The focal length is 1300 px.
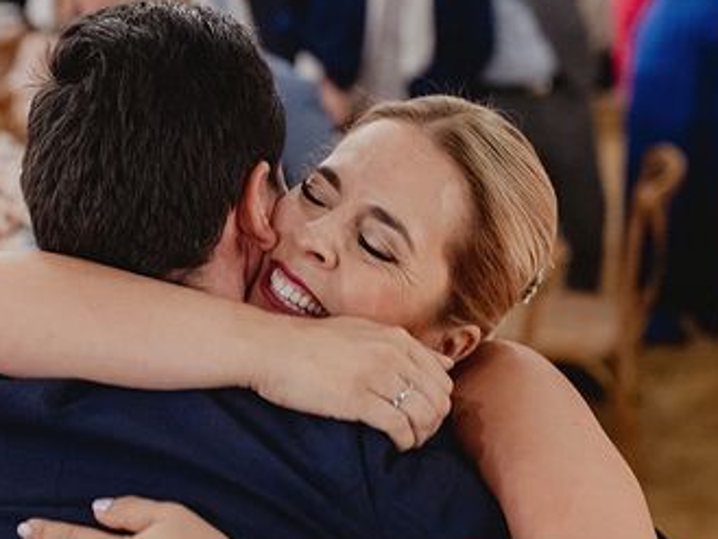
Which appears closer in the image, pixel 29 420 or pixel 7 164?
pixel 29 420

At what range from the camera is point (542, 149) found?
4.17m

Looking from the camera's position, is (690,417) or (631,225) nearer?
(631,225)

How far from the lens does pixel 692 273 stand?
4.32 m

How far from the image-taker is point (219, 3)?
3.15 metres

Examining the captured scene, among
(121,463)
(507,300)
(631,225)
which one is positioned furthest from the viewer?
(631,225)

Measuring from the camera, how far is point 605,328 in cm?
326

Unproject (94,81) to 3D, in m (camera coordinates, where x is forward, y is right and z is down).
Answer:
(0.87, -0.18, -0.13)

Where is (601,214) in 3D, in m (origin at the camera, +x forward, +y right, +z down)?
(4.18, 0.76, -0.17)

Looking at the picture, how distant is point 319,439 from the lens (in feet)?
2.86

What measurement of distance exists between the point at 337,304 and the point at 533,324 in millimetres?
2071

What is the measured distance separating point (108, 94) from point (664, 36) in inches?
136

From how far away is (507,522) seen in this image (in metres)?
0.90

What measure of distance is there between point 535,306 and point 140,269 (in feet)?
7.10

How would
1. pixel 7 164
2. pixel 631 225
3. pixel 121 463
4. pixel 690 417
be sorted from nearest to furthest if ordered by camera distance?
1. pixel 121 463
2. pixel 7 164
3. pixel 631 225
4. pixel 690 417

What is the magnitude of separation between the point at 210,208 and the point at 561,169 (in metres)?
3.34

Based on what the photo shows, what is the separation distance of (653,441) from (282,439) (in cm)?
297

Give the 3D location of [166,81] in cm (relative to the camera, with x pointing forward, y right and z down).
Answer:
(88, -13, -13)

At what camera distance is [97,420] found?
34.0 inches

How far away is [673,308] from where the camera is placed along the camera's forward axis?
170 inches

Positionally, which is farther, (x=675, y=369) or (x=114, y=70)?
(x=675, y=369)

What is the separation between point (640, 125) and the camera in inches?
166

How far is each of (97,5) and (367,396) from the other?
1604 millimetres
